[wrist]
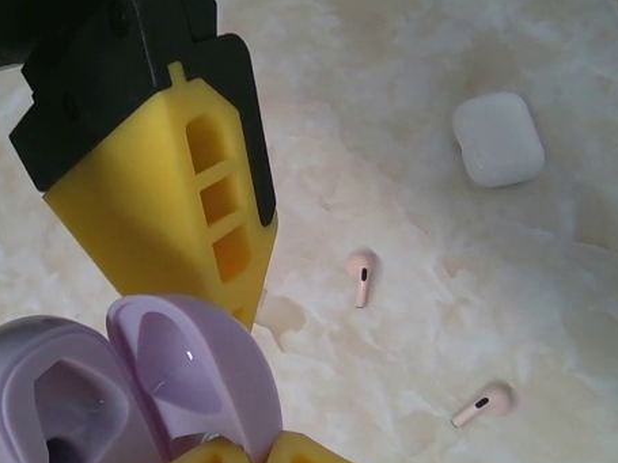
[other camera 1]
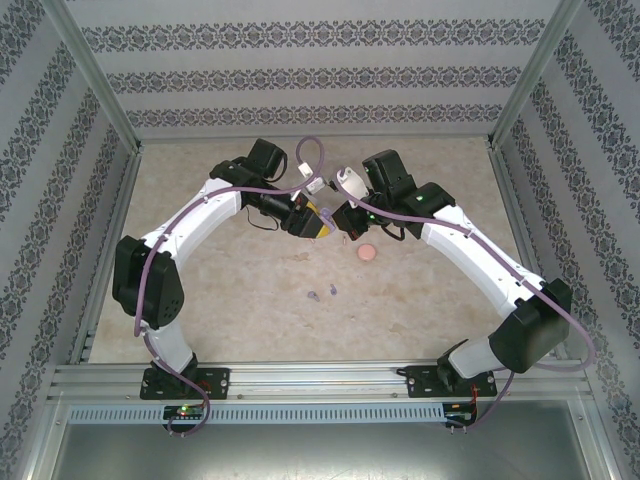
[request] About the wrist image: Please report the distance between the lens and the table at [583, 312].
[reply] 30.1 cm
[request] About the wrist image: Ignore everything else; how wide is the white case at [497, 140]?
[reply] 4.5 cm
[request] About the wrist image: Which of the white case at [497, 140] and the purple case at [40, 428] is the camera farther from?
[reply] The white case
